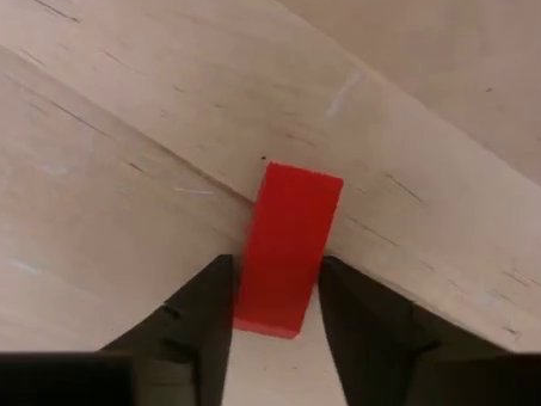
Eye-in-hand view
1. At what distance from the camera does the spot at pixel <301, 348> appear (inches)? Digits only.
4.6
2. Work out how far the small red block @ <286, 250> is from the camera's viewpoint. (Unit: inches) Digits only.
4.1
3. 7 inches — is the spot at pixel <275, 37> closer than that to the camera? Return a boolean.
true
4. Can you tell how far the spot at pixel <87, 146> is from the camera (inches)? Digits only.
3.9
